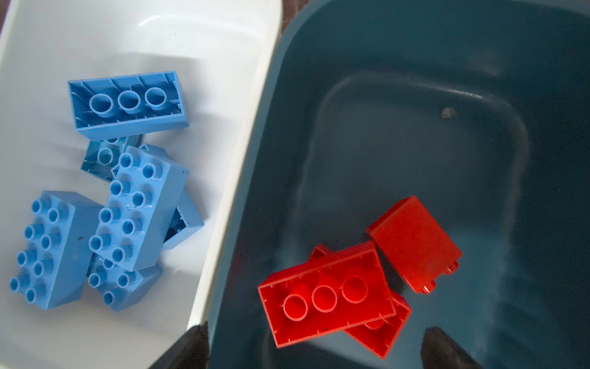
7.4 cm: is pixel (476, 358) farther than that from the camera? Return a boolean. true
How far does pixel (424, 175) lie from the point of view of this shot in centimeters? 16.4 cm
Is distance camera to pixel (296, 3) smaller than 40 cm? Return a boolean. true
Where along the depth axis is pixel (124, 248), counting from the camera in centimeters? 15.1 cm
